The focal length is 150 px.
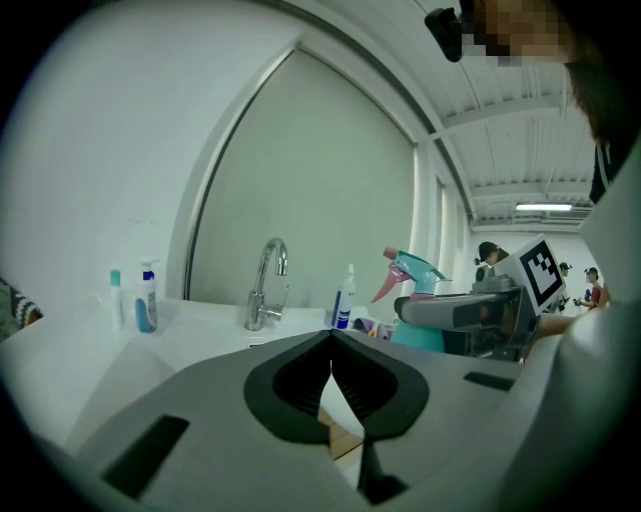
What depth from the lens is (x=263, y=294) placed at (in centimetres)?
40.0

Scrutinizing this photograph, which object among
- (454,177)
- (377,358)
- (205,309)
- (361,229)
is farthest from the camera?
(454,177)

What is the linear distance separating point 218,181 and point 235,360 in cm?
69.2

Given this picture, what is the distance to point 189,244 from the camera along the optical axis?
472 millimetres

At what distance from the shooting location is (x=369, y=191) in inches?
38.39

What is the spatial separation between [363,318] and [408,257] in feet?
1.476

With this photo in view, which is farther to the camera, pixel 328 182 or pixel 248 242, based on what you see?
pixel 328 182

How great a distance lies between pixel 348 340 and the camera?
9.1 centimetres

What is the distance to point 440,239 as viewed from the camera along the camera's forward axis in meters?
1.872

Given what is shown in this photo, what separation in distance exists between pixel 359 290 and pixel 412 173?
4.408 ft

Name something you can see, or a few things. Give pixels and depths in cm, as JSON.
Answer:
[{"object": "bottle", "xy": [417, 276], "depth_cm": 16.4}]

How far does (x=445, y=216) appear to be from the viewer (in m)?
1.887

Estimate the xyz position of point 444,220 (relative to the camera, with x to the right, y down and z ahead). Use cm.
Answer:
(180.5, -53.7, 189.4)

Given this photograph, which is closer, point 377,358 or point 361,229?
point 377,358

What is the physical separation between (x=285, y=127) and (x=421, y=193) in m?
1.364

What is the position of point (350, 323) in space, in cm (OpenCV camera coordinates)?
(10.2, 26.4, 55.9)

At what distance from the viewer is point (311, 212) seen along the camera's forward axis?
0.752 meters

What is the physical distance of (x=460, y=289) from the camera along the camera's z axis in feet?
7.325
